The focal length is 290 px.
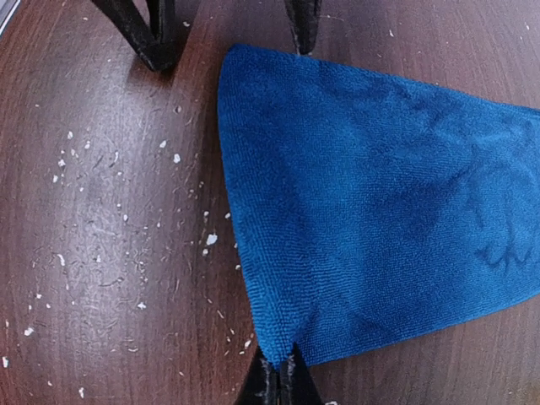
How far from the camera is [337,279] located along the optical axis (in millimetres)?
119

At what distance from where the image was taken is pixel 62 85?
12.1cm

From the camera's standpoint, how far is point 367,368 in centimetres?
12.2

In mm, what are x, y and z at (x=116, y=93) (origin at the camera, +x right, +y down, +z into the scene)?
(-82, -55, 125)

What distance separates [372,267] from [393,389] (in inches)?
2.91

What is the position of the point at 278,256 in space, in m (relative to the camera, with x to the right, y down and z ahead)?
(0.002, 0.020, 0.101)

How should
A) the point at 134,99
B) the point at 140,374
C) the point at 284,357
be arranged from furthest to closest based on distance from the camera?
the point at 134,99 → the point at 140,374 → the point at 284,357

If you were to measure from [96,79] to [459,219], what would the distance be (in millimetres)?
214

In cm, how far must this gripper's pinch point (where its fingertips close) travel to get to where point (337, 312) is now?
3.7

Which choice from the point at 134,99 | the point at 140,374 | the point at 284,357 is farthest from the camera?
the point at 134,99

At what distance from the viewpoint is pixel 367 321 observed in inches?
4.76

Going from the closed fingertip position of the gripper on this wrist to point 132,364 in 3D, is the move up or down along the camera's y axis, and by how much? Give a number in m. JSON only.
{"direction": "down", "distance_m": 0.021}

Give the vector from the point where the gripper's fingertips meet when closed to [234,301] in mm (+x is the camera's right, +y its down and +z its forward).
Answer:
(-19, -11, 27)

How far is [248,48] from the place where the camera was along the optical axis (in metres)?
0.138

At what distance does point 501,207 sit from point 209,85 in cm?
18.8

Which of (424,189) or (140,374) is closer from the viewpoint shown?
(140,374)

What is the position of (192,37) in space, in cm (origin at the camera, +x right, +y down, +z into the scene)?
(-4.5, -9.0, 13.7)

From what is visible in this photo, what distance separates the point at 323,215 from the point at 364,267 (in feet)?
0.101

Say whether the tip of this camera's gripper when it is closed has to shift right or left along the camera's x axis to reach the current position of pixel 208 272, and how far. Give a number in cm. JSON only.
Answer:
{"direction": "left", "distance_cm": 3.0}

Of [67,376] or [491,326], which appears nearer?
[67,376]

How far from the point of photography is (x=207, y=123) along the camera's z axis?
130 millimetres

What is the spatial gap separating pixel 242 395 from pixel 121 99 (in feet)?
0.454

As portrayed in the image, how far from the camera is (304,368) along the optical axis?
7.2 centimetres

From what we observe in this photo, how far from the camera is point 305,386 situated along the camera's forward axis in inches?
2.48

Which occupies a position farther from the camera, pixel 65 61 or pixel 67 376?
pixel 65 61

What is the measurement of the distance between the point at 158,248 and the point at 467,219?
0.163m

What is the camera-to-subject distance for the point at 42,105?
0.385 ft
